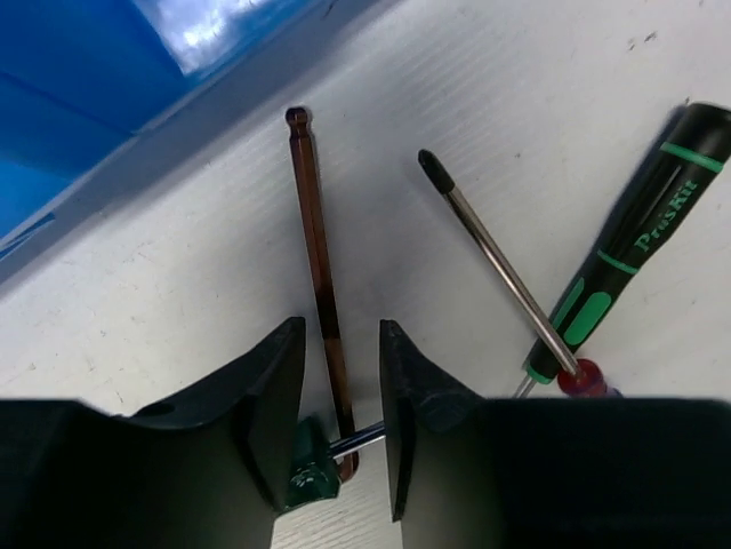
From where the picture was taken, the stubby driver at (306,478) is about one hundred fifty-eight millimetres away.
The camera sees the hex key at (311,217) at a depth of one hundred thirty-four millimetres.
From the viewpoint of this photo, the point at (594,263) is one hundred forty-two millimetres away.
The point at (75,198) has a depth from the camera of one hundred twenty-nine millimetres.
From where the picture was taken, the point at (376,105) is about one hundred twenty-four millimetres away.
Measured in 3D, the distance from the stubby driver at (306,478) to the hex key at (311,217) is ninety-two millimetres.
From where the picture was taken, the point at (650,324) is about one hundred sixty-three millimetres away.
